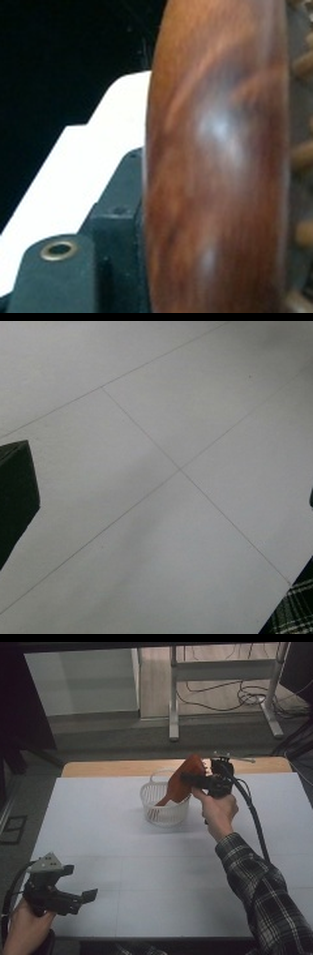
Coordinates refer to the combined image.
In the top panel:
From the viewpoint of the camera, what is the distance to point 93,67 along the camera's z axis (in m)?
1.377

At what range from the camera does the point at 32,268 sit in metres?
0.073

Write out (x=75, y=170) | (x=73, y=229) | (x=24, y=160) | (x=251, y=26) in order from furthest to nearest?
(x=24, y=160)
(x=75, y=170)
(x=73, y=229)
(x=251, y=26)

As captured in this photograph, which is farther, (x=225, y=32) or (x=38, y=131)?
(x=38, y=131)

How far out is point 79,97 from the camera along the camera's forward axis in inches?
53.38

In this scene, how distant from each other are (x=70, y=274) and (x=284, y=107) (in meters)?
0.042

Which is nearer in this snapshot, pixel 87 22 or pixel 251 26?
pixel 251 26

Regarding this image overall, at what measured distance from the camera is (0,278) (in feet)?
1.449

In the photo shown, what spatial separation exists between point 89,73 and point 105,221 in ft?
4.360

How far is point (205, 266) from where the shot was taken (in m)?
0.057

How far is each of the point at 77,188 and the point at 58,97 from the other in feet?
2.966

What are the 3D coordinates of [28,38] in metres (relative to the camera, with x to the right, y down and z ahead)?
(-0.345, -0.325, 1.233)

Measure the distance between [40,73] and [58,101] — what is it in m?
0.093

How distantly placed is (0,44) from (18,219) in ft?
2.712

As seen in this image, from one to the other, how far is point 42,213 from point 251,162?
43.4 cm

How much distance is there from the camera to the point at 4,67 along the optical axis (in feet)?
3.937

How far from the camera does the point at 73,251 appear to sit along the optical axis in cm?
7.7

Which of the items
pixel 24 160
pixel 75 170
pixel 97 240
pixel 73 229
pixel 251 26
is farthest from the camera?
pixel 24 160

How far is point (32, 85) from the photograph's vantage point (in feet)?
4.112

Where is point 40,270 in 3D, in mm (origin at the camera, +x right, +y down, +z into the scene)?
(-18, 18, 72)

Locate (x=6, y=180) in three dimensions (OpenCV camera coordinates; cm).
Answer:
(-40.1, 6.5, 123.3)

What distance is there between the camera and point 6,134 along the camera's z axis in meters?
1.222

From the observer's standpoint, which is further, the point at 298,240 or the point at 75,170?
the point at 75,170
